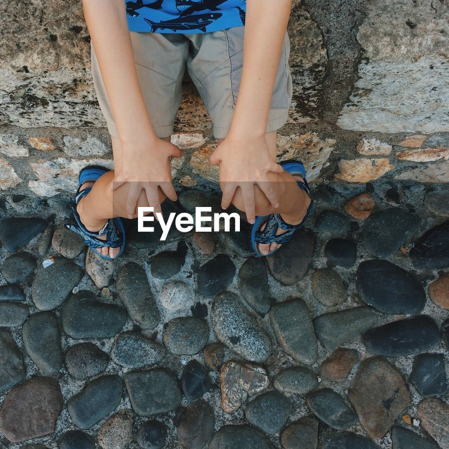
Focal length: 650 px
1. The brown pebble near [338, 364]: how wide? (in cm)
around 5.2cm
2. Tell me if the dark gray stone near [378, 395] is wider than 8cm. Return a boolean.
true
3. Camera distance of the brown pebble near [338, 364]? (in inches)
around 49.8in
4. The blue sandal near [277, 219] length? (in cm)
around 20.2cm
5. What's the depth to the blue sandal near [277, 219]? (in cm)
around 129.0cm
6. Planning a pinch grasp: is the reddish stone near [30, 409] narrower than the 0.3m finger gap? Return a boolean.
true
